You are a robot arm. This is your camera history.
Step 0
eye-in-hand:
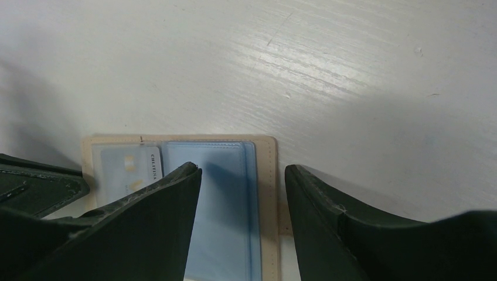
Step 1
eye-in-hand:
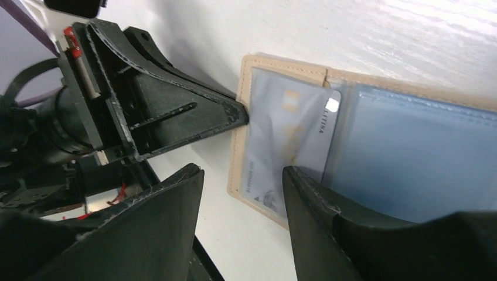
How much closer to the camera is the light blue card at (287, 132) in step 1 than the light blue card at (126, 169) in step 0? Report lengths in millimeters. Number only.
41
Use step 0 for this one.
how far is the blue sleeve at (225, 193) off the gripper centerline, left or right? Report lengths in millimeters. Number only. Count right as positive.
-12
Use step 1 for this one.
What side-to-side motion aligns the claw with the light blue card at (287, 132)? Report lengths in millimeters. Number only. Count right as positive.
28
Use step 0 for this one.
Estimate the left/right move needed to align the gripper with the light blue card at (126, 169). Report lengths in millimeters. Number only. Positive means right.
-92
